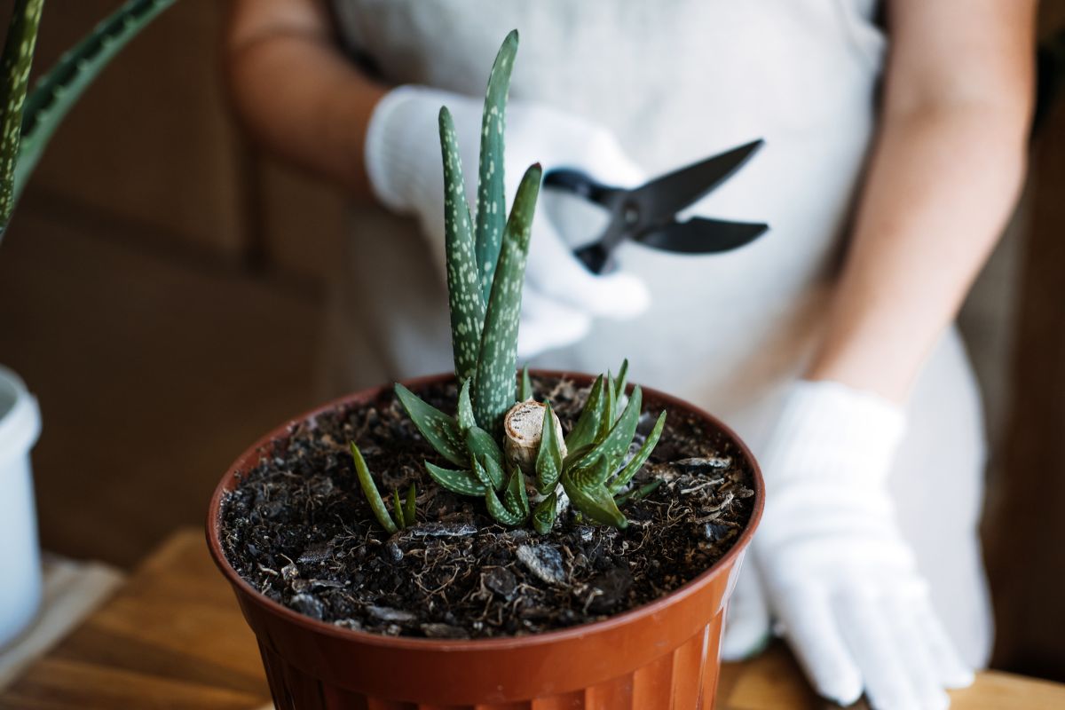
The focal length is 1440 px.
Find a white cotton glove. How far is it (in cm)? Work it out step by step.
Pixel: (525, 145)
Opposite edges: (387, 94), (634, 315)
Span in the image = √((634 − 387)² + (315 − 94)²) = 331 px
True span ≈ 20.7 cm
Distance = focal length × true span ÷ span in the image = 1440 × 20.7 ÷ 331 = 90.1 cm
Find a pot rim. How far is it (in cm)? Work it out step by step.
Pixel: (491, 641)
Opposite edges: (209, 548), (751, 534)
Span in the image = √((751 − 209)² + (548 − 534)²) = 542 px
True span ≈ 20.1 cm
Distance = focal length × true span ÷ span in the image = 1440 × 20.1 ÷ 542 = 53.4 cm
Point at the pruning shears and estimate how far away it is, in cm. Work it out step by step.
Pixel: (660, 209)
Opposite edges: (545, 185), (767, 225)
Span in the image = √((767 − 545)² + (225 − 185)²) = 226 px
True span ≈ 12.2 cm
Distance = focal length × true span ÷ span in the image = 1440 × 12.2 ÷ 226 = 77.7 cm
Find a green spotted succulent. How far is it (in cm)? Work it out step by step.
Pixel: (488, 363)
Opposite edges: (505, 39), (548, 529)
Span in the image = √((548 − 505)² + (529 − 39)²) = 492 px
True span ≈ 19.9 cm
Distance = focal length × true span ÷ span in the image = 1440 × 19.9 ÷ 492 = 58.2 cm
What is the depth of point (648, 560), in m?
0.575
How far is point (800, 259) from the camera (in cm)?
98.7
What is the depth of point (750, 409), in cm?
98.3
